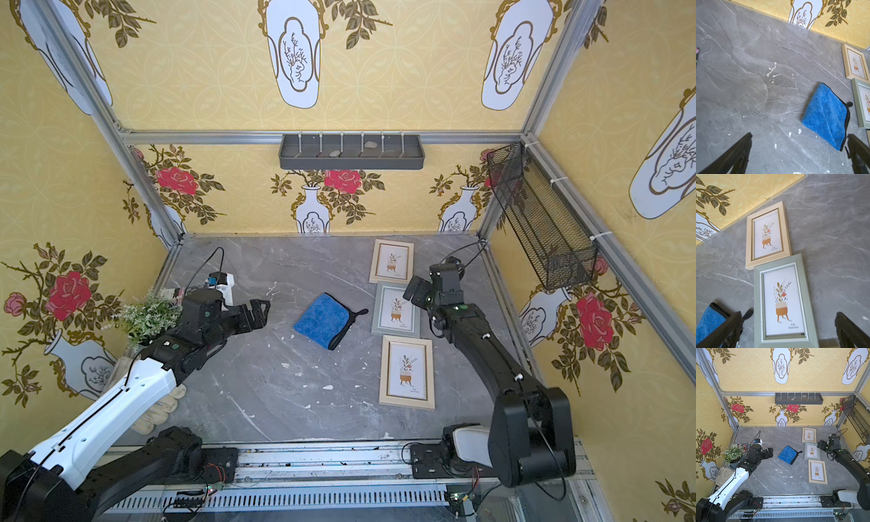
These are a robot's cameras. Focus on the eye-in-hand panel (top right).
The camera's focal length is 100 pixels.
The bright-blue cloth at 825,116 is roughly 148 mm across.
